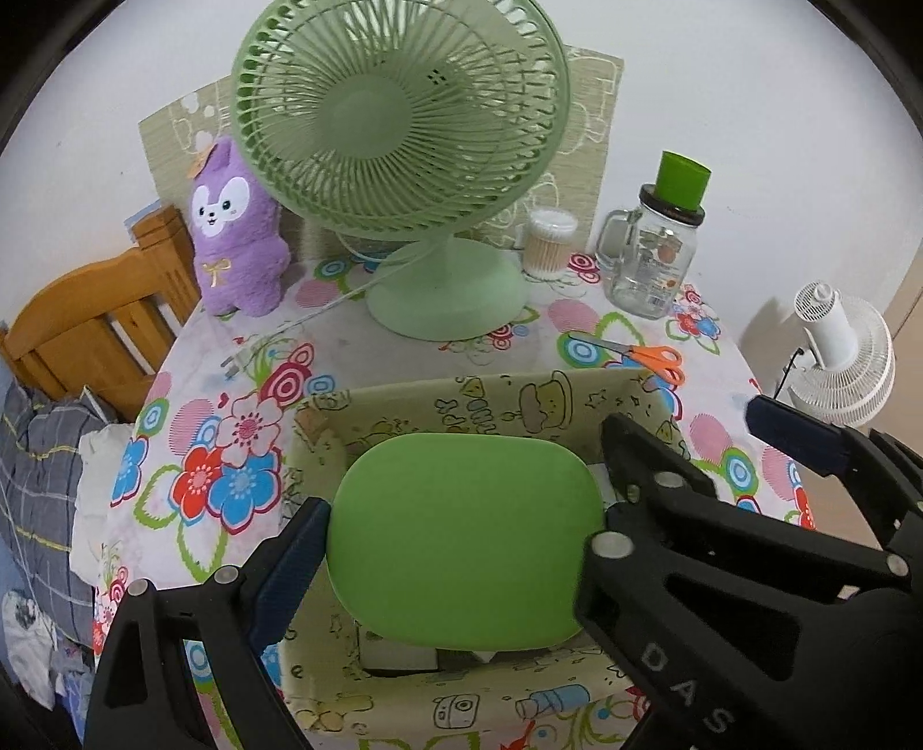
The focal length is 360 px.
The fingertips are 4.4 inches off the tabletop.
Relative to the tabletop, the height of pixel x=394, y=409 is 3.5 inches.
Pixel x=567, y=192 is 3.3 inches above the tabletop.
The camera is 9.4 inches above the tabletop.
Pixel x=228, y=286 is 2.0 inches above the tabletop.
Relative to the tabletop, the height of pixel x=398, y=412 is 3.4 inches.
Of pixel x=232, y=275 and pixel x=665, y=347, pixel x=665, y=347 is lower.
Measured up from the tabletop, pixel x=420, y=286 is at 0.9 inches.
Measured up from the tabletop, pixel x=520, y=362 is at 0.0 inches.
